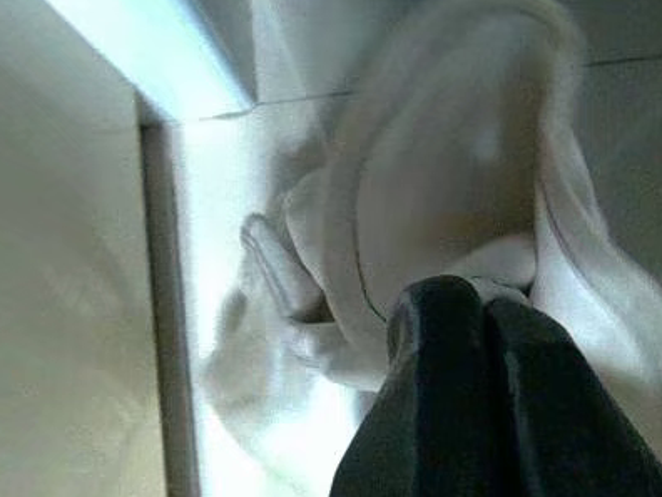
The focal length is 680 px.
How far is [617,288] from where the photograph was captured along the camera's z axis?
107 mm

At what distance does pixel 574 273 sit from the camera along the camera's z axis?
0.109 meters

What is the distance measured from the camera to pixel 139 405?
59.0 centimetres

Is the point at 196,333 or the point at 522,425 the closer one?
the point at 522,425

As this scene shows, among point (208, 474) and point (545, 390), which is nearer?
point (545, 390)

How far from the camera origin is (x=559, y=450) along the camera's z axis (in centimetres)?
6.0

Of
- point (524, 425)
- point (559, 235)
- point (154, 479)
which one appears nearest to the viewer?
point (524, 425)

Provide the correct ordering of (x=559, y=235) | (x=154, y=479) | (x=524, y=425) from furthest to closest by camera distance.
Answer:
(x=154, y=479) > (x=559, y=235) > (x=524, y=425)

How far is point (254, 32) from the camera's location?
0.674 meters

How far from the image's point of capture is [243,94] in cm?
62.6

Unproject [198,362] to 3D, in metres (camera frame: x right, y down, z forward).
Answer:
(-0.120, 0.104, 0.649)

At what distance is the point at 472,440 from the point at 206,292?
1.988 ft

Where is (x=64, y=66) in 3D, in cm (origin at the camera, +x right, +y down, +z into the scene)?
(-18.4, -12.7, 49.7)

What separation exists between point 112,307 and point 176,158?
17.7cm

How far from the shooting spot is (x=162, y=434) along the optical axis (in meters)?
0.642

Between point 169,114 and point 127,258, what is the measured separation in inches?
6.06

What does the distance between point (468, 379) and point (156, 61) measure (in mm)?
518

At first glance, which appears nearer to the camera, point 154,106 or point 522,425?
point 522,425

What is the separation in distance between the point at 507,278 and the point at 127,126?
1.772ft

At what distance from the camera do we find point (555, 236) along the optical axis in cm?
11.2

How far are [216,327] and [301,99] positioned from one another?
0.230 meters

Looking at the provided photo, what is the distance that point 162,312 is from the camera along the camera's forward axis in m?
0.658

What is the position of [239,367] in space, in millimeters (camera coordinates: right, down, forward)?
(-77, 103, 610)
